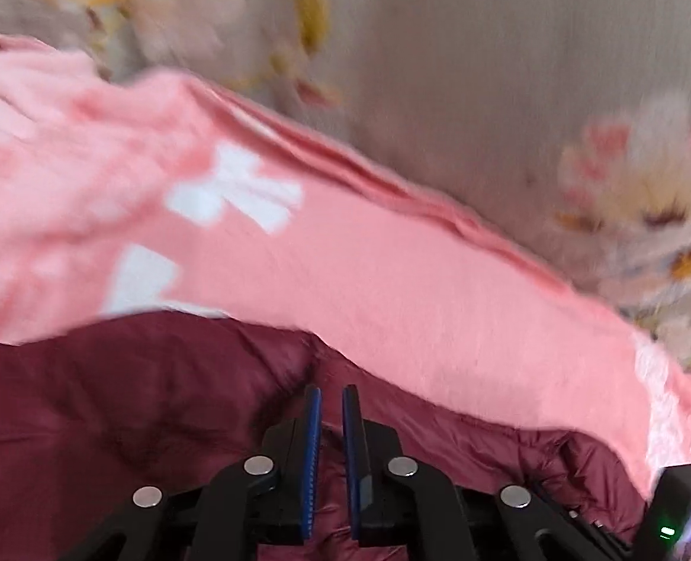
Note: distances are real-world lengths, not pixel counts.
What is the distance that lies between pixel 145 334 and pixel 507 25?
0.288m

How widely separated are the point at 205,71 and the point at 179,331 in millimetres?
243

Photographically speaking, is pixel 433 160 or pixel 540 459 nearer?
pixel 540 459

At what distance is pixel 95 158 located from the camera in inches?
8.34

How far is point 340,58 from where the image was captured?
242 mm

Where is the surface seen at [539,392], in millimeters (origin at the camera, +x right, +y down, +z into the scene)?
(160, 89, 260)

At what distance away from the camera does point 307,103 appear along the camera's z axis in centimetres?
28.6

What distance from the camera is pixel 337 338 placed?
0.235 meters

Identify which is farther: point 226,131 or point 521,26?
point 226,131

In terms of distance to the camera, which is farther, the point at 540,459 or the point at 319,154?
the point at 319,154

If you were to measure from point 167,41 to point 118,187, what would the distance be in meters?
0.153

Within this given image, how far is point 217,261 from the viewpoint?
23.2cm

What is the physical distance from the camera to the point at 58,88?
20.6cm

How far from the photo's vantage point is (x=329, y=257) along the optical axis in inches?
10.62

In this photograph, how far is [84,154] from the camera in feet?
0.677

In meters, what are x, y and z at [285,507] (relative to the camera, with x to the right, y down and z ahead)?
(-0.012, 0.047, 0.064)

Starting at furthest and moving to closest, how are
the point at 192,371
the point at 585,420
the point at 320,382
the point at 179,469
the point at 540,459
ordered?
the point at 585,420 > the point at 540,459 > the point at 320,382 > the point at 192,371 > the point at 179,469

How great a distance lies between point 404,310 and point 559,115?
193 mm

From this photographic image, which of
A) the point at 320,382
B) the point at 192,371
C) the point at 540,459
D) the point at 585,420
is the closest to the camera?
the point at 192,371

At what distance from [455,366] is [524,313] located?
0.105 meters

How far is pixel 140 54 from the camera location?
25.9 cm

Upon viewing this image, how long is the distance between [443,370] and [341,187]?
0.182 meters

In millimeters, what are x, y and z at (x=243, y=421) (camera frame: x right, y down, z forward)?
(-50, 69, 164)
